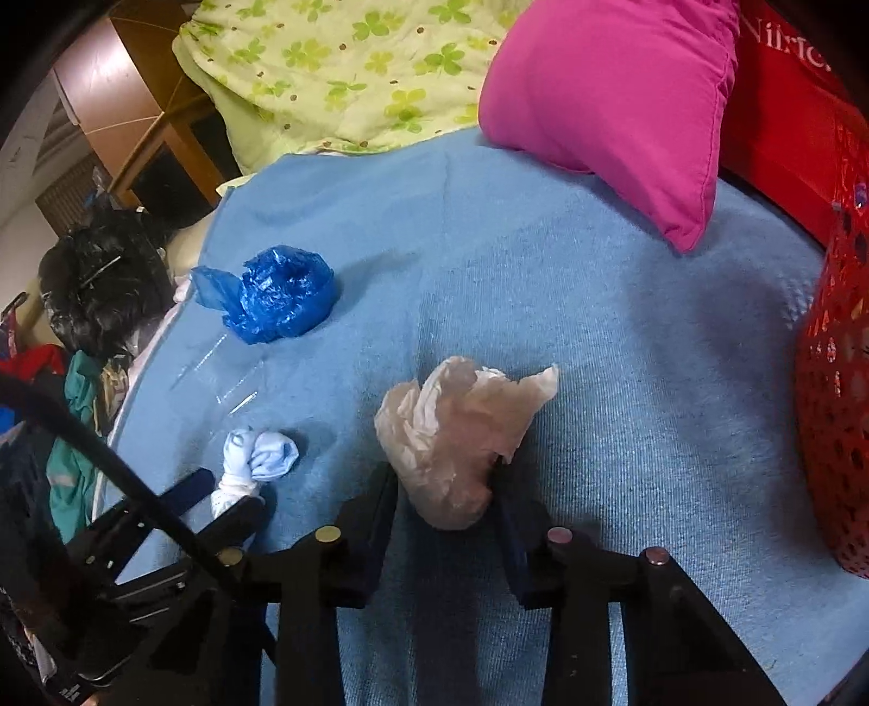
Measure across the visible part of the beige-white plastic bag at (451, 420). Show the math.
Physical size ~ 5.1 cm
Opposite edges: (395, 386), (511, 457)
Size in the image = sqrt((511 - 395)**2 + (457 - 386)**2) = 136 px
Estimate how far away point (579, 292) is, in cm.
17.0
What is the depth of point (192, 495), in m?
0.154
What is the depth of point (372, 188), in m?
0.377
